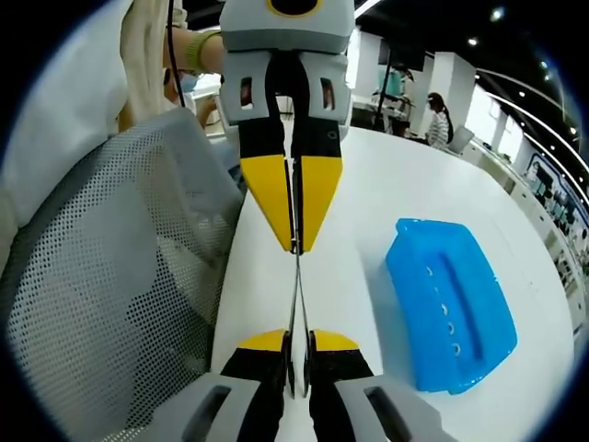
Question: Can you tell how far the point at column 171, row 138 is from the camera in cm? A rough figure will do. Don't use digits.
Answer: sixteen centimetres

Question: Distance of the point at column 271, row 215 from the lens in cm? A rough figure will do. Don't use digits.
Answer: nine centimetres

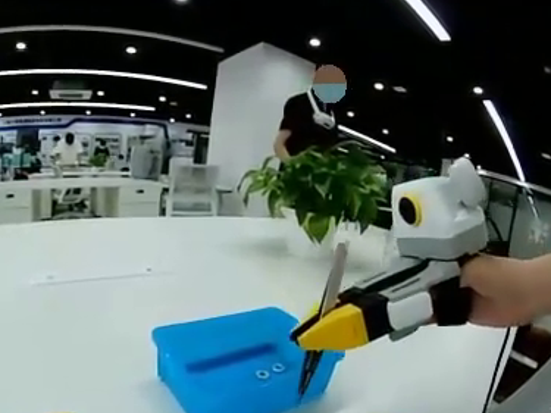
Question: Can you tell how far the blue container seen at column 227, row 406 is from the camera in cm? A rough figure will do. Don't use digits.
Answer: twenty centimetres

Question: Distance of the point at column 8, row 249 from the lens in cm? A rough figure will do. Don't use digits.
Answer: fifty-four centimetres

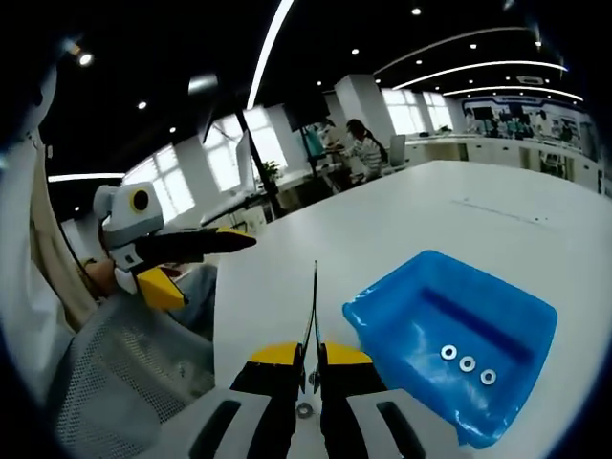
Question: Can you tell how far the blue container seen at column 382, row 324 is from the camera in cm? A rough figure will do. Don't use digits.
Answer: nineteen centimetres

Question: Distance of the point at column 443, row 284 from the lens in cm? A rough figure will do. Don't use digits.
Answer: eighteen centimetres

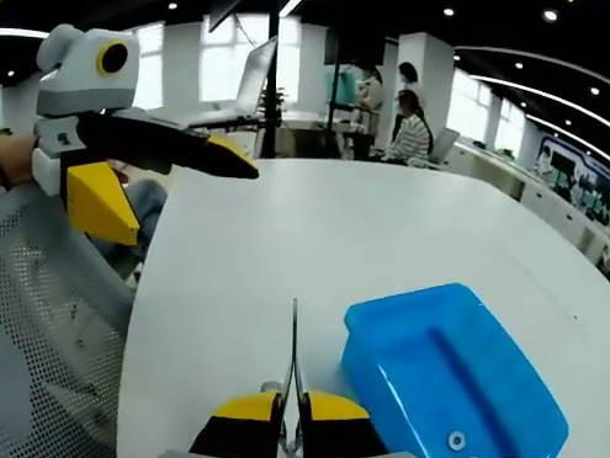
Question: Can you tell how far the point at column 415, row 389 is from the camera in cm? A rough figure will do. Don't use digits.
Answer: fifteen centimetres

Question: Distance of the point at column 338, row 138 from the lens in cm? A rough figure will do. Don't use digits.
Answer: two hundred twenty-two centimetres

